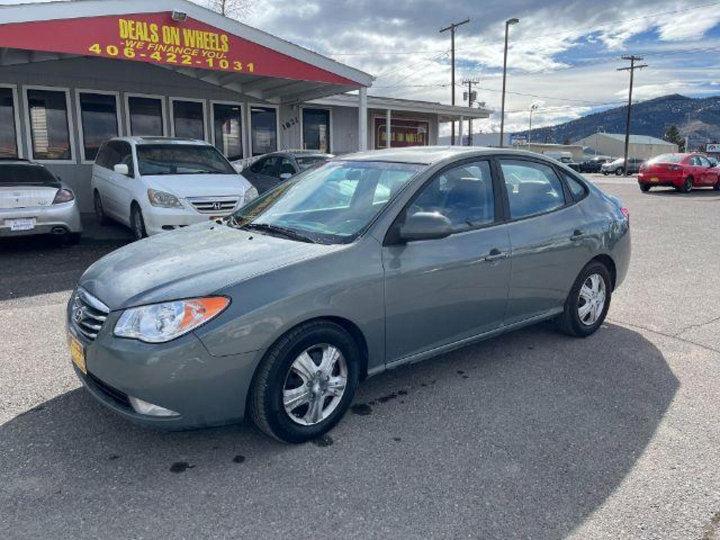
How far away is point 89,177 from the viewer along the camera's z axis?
12.9 m

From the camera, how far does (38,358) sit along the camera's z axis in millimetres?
4188

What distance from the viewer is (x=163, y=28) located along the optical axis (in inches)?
367

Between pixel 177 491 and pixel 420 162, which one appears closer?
pixel 177 491

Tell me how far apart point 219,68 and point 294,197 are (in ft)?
23.2

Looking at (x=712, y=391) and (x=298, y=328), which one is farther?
(x=712, y=391)

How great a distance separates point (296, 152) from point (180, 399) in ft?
31.6

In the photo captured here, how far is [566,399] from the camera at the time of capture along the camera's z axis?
364 cm

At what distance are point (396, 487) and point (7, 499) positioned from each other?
1.79m

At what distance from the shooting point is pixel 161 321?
8.94 ft

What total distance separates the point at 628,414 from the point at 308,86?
38.4 ft

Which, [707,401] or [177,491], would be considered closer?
[177,491]

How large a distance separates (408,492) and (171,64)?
901 centimetres

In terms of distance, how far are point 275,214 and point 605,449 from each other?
252cm

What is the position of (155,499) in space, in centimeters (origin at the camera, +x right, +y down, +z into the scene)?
(-94, 106, 258)

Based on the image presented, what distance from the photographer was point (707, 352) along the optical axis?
4469 millimetres

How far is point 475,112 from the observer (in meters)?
21.0

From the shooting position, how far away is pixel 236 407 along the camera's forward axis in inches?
112

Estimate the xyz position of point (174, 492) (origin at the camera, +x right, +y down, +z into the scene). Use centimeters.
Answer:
(-88, 105, 263)

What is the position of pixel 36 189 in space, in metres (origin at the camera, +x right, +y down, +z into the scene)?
(-4.60, -1.14, 7.94)

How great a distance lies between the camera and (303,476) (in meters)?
2.77

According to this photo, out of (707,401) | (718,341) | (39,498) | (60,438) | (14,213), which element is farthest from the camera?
(14,213)

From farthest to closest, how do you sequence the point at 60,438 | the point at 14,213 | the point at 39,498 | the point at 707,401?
the point at 14,213, the point at 707,401, the point at 60,438, the point at 39,498
